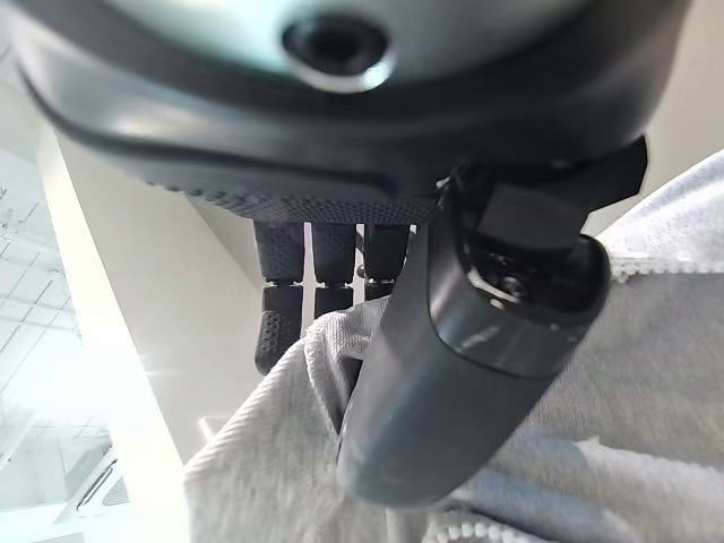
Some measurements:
is point [597, 294] closer than 10 cm to the camera
Reply YES or NO. YES
Depth-wise, point [347, 248] or point [548, 498]: which comes first? Looking at point [347, 248] and point [548, 498], what sits nearer the lens is point [548, 498].
Estimate depth: point [330, 217]. Roughly is fine. The camera is separated from point [330, 217] by 8 cm.
For this image, determine the depth of point [684, 244]. Roughly is fine. From the lens, point [684, 244] is about 13 cm away.
At what distance from the camera does point [261, 427] appear? Roughly is fine. Judging by eye, point [261, 427] is 9 cm from the camera.
How far off is point [449, 481] from whoever took this picture? Roughly is fine. Point [449, 481] is at a depth of 8 cm.
How far apart are point [261, 427] and point [597, 294] in real space, point to point? Roughly is fine. Going straight from point [261, 427] to point [597, 294] covers 9 cm.
